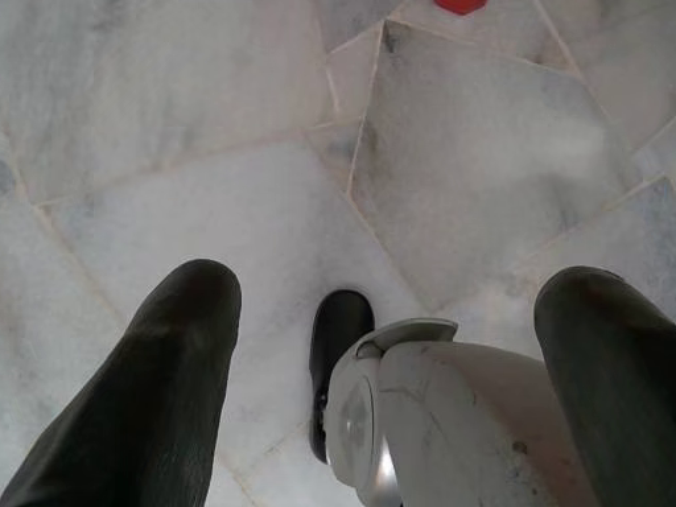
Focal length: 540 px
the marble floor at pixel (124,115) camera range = 24.4 in
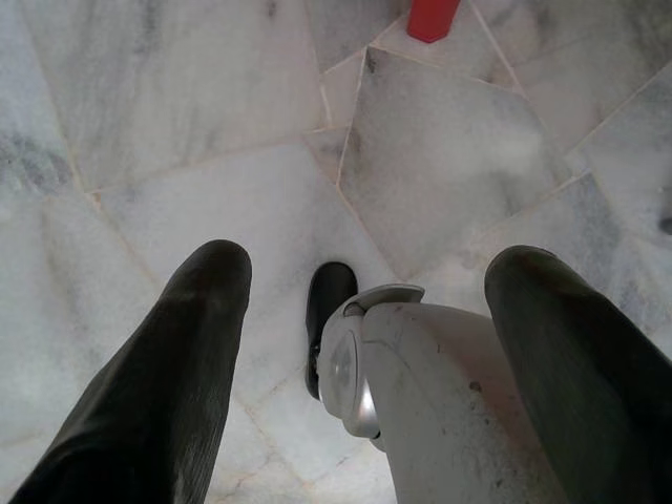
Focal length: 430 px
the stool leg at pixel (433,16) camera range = 22.2 in
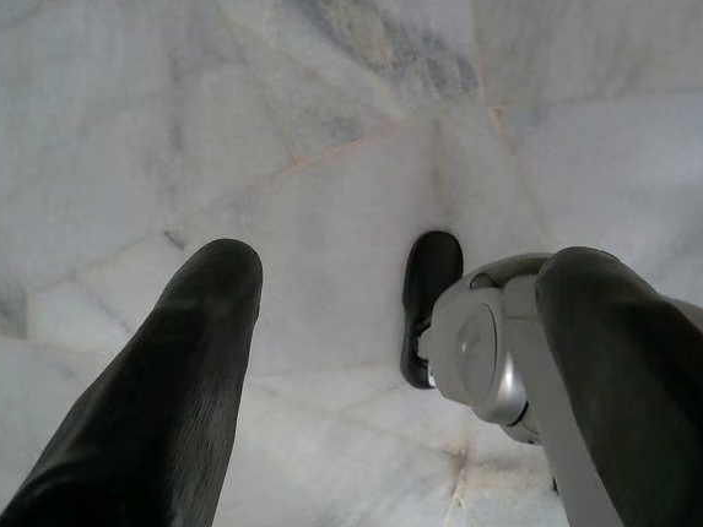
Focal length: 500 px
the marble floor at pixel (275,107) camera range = 24.7 in
